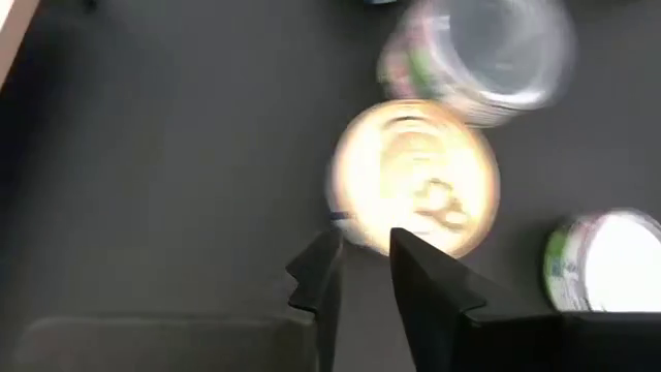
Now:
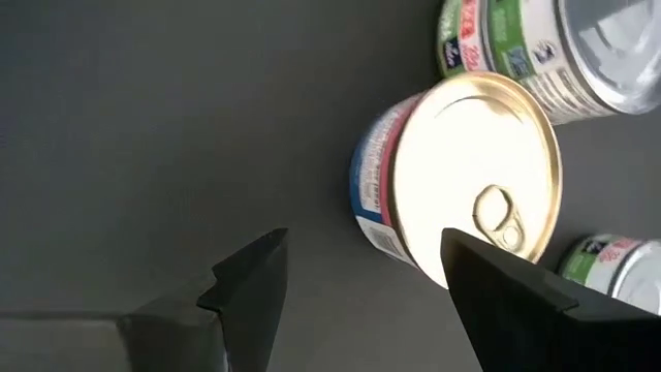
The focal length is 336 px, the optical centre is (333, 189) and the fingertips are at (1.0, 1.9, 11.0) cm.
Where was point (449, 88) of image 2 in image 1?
[377, 116]
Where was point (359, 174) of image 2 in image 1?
[330, 185]
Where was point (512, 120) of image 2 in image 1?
[437, 131]
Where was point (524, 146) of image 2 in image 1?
[449, 146]
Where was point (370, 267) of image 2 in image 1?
[356, 263]
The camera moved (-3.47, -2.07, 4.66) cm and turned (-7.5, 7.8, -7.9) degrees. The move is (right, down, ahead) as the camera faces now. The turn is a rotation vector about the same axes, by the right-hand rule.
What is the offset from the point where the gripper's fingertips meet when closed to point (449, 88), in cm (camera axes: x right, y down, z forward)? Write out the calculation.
Match in image 1: (377, 116)
Lens distortion: small
Corrected for the turn = (377, 116) rotated by (7.5, -7.8, 7.9) degrees = (345, 73)
Parallax in x = 345 − 449 = -104 px
Pixels from centre = 345 − 333 = 12 px
Depth = (focal length × move right − pixels from centre × move ahead) ÷ parallax = (336 × (-3.47) − 12 × 4.66) ÷ (-104) = (-1165.92 − 55.92) ÷ (-104) = -1221.84 ÷ (-104) = 11.7 cm
Right of the camera = (x − centre x) × depth ÷ focal length = (449 − 333) × 11.7 ÷ 336 = 4.0 cm
Down from the camera = (y − centre y) × depth ÷ focal length = (88 − 189) × 11.7 ÷ 336 = -3.5 cm
From the fingertips = (right, down, depth) − fingertips = (4.0, -3.5, 11.7) − (1.0, 1.9, 11.0) = (3.0, -5.4, 0.7) cm
Is that point where the fingertips would close? no
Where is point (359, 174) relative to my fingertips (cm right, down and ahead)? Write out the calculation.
Match in image 1: (330, 185)
Lens distortion: small
Corrected for the turn = (330, 185) rotated by (7.5, -7.8, 7.9) degrees = (287, 137)
Parallax in x = 287 − 359 = -72 px
Pixels from centre = 287 − 333 = -46 px
Depth = (focal length × move right − pixels from centre × move ahead) ÷ parallax = (336 × (-3.47) − (-46) × 4.66) ÷ (-72) = (-1165.92 − (-214.36)) ÷ (-72) = -951.56 ÷ (-72) = 13.2 cm
Right of the camera = (x − centre x) × depth ÷ focal length = (359 − 333) × 13.2 ÷ 336 = 1.0 cm
Down from the camera = (y − centre y) × depth ÷ focal length = (174 − 189) × 13.2 ÷ 336 = -0.6 cm
From the fingertips = (right, down, depth) − fingertips = (1.0, -0.6, 13.2) − (1.0, 1.9, 11.0) = (0.0, -2.5, 2.2) cm
Is that point where the fingertips would close? no
